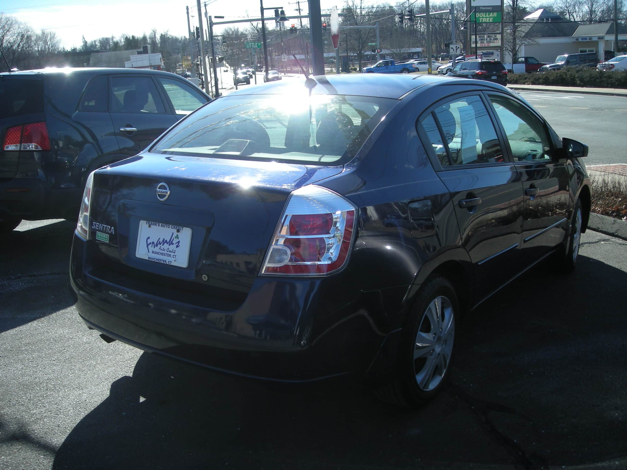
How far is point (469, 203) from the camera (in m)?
2.949
